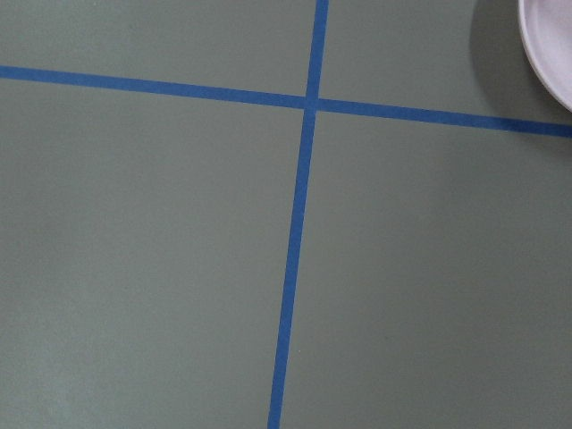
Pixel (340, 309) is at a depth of 34.0cm.
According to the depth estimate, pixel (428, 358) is 34.1cm from the camera.
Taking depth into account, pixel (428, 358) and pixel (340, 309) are 8.3cm apart.
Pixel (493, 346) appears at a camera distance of 33.9cm.
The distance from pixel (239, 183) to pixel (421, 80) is 16.7cm.
